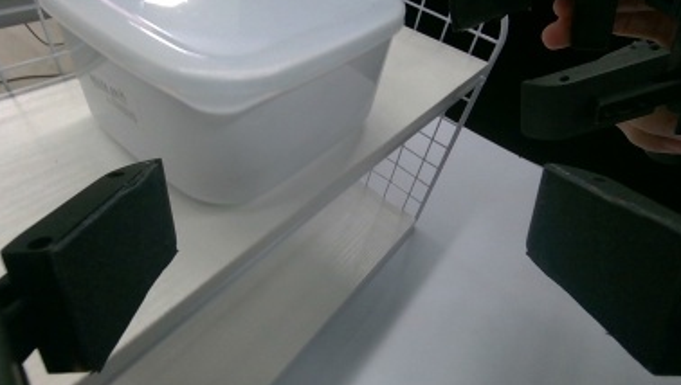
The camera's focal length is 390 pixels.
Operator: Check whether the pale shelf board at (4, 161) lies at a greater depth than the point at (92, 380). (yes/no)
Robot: Yes
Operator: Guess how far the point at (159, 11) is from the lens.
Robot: 134 mm
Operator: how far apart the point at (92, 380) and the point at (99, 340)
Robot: 68 mm
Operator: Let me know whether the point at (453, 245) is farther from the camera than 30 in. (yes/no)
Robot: No
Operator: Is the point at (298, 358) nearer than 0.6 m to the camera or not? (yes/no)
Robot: Yes
